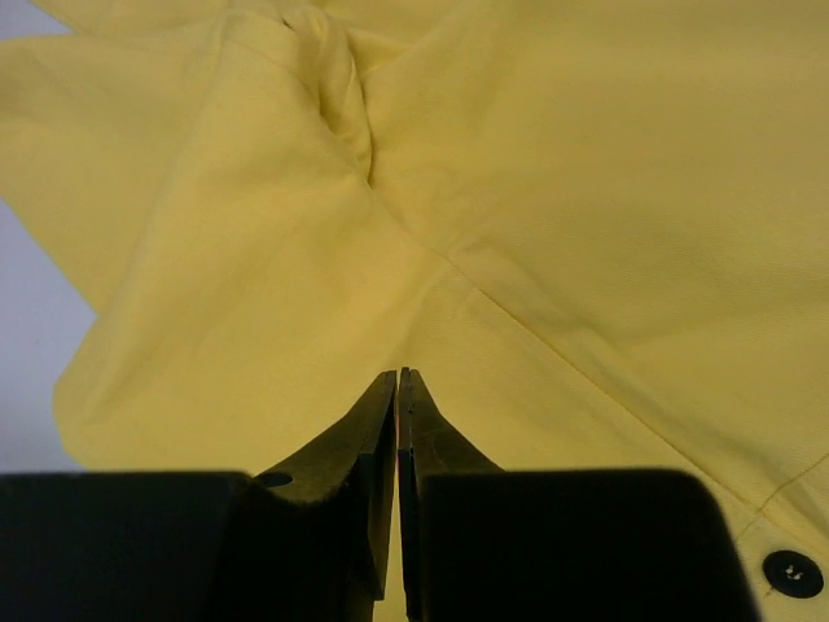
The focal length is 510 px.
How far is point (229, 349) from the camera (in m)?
0.290
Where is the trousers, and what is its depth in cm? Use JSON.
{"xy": [557, 156], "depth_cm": 26.1}
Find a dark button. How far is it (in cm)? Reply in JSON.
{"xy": [790, 572], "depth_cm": 18.7}
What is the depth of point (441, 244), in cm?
27.4
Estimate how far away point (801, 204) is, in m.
0.214
